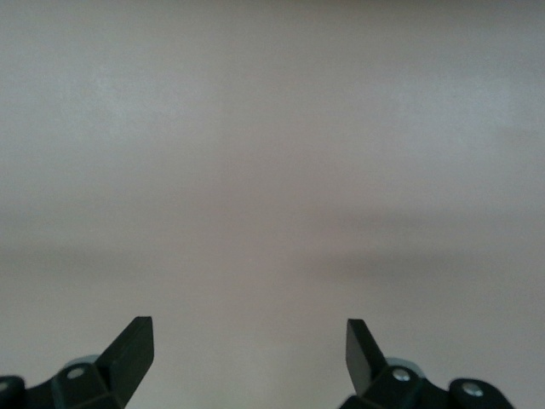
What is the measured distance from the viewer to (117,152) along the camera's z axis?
543 millimetres

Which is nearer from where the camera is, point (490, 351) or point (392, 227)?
point (392, 227)

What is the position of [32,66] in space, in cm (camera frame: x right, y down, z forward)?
(-38.1, -21.9, 51.4)

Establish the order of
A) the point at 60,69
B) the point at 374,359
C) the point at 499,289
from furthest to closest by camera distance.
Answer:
the point at 499,289 → the point at 60,69 → the point at 374,359

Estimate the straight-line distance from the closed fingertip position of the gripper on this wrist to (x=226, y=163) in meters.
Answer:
0.415

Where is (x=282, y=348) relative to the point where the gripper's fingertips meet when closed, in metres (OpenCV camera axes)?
(0.025, 0.210, 0.455)

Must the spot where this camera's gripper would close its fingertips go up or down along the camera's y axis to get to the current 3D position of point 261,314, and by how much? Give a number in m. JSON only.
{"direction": "down", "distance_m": 0.141}

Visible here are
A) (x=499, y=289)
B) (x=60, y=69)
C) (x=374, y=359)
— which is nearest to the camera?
(x=374, y=359)

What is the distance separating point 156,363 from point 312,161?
1.556 ft

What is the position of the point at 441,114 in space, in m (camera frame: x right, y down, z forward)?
(0.279, -0.152, 0.547)

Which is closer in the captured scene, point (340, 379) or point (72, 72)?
point (72, 72)

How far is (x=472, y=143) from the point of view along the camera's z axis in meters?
0.557

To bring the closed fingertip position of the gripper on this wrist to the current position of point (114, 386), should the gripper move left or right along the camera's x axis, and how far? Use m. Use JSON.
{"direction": "left", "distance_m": 0.046}

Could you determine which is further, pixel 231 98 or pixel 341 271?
pixel 341 271

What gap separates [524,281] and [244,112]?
1.951ft

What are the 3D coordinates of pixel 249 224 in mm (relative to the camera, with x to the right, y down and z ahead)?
(-43, 32, 573)

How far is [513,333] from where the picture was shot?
0.626m

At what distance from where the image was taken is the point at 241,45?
0.518m

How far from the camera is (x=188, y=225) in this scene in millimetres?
569

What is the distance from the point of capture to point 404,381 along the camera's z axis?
0.327 feet

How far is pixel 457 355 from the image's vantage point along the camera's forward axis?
0.632 meters

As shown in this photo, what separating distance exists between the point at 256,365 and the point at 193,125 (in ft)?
1.486

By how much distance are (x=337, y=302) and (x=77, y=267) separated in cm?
47.1

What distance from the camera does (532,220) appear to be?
586mm

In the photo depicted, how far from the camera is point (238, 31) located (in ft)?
1.686

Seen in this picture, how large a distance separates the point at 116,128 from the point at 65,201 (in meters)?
0.154

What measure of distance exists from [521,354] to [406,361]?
0.739 feet
